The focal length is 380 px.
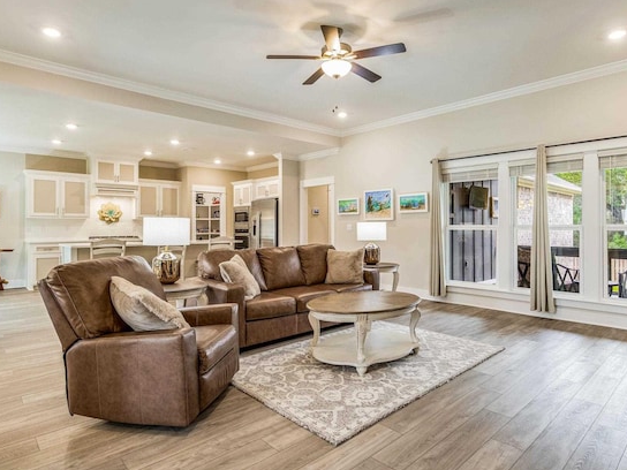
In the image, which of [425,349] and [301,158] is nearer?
[425,349]

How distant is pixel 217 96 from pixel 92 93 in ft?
4.85

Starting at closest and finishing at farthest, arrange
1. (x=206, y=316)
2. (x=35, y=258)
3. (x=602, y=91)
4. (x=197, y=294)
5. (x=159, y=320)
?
(x=159, y=320)
(x=206, y=316)
(x=197, y=294)
(x=602, y=91)
(x=35, y=258)

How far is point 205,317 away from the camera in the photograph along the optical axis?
2.85m

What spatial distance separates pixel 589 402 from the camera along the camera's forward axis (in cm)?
247

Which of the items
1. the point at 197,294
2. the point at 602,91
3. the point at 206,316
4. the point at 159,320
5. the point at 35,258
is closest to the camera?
the point at 159,320

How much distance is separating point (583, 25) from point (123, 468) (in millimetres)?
4726

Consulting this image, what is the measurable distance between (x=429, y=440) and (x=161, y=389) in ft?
4.98

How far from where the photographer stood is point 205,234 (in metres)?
9.34

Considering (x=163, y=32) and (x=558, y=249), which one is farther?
(x=558, y=249)

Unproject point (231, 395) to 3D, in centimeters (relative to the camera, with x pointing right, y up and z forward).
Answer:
(-57, -112, 268)

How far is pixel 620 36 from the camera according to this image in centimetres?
349

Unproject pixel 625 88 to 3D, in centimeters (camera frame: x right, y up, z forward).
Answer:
(344, 162, 407)

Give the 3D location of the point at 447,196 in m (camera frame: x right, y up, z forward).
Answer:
(2.08, 0.60, 5.81)

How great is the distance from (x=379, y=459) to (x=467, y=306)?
13.0 feet

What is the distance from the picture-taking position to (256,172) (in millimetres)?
9630

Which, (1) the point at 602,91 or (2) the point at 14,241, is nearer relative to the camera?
(1) the point at 602,91

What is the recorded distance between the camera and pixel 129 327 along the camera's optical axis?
2.44 m

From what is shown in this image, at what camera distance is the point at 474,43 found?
3.68 meters

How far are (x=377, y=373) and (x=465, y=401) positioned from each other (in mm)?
677

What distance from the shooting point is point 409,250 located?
6.18 m

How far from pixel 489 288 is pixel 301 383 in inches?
140

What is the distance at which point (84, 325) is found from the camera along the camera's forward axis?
2292mm
